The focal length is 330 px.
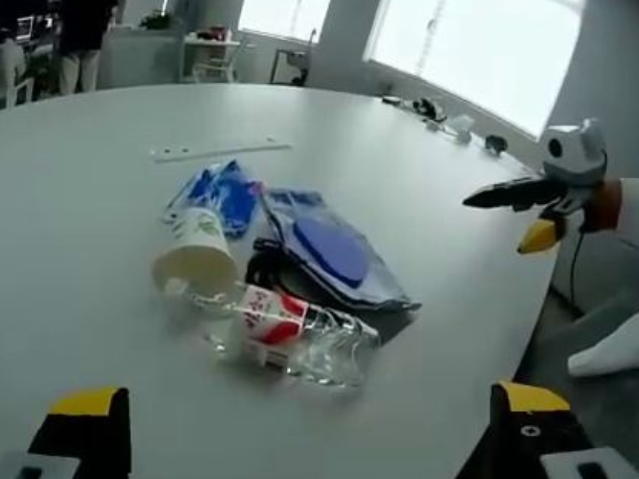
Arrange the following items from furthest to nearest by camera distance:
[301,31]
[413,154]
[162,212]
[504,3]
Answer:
1. [301,31]
2. [504,3]
3. [413,154]
4. [162,212]

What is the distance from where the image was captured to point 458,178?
83.6 centimetres

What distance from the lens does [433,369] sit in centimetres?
29.3

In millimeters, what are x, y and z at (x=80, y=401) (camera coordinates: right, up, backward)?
(-73, -49, -70)

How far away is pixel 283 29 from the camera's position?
3.34 meters

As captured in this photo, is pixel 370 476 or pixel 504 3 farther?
pixel 504 3

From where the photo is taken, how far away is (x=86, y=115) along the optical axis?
23.07 inches

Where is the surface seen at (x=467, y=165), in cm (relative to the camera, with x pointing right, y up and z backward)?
(50.7, 25.6, -100.8)

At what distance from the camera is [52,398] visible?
160mm

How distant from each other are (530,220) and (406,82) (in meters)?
2.16

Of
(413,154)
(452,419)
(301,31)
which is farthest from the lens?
(301,31)

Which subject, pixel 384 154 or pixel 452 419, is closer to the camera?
pixel 452 419

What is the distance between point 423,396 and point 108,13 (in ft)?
9.44

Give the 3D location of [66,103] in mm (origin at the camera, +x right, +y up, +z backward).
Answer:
(-697, 387, -638)

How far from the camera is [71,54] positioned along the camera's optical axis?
1626mm

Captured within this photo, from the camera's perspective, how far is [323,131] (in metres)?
0.83

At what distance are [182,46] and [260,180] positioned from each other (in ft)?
4.51

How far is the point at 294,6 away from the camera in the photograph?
10.236 ft

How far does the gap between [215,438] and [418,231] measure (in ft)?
1.41

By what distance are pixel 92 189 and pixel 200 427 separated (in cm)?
36.0

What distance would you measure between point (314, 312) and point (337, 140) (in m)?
0.62

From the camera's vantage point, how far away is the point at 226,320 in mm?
276

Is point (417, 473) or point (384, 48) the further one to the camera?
point (384, 48)
